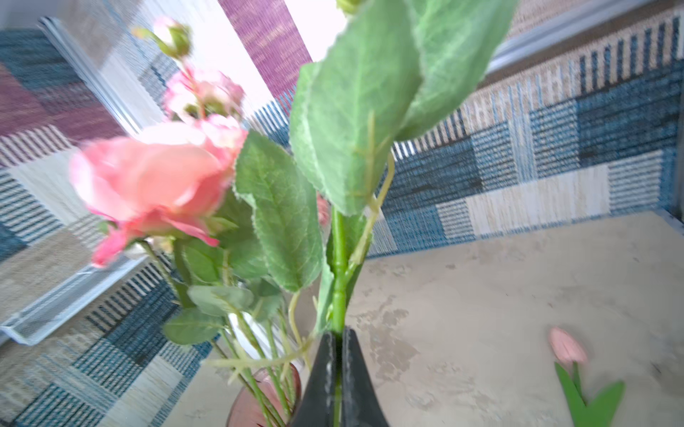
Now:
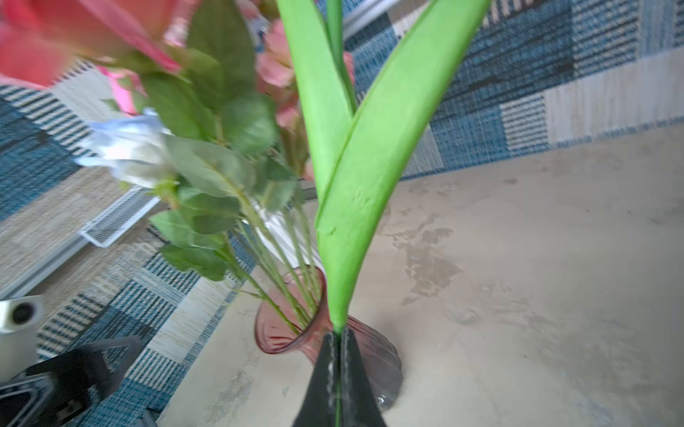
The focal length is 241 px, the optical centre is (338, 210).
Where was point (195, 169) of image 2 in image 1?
[206, 299]
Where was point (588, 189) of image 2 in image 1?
[505, 276]
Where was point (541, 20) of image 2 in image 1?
[455, 152]
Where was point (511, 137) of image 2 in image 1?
[447, 229]
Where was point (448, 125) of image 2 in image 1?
[398, 216]
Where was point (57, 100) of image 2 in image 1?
[13, 181]
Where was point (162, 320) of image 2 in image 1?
out of view
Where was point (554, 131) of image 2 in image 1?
[477, 226]
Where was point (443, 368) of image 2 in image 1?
out of view
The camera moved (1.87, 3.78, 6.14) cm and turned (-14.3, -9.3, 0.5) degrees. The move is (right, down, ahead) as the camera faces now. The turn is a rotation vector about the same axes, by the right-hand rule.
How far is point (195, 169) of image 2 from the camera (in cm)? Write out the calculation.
Match in image 1: (206, 299)
Lens distortion: small
Without the rotation = (206, 299) rotated by (14.3, 9.3, -0.5) degrees = (259, 232)
Disparity in x = 259 − 195 = 64 px
Pixels from centre = 259 − 338 = -79 px
Depth = (focal length × move right − pixels from centre × move ahead) ÷ disparity = (241 × 1.87 − (-79) × 6.14) ÷ 64 = (450.67 − (-485.06)) ÷ 64 = 935.73 ÷ 64 = 14.6 cm
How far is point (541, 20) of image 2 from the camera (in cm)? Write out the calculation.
Match in image 1: (455, 152)
Lens distortion: small, but non-square pixels can throw off triangulation
Estimated depth ≈ 38.8 cm
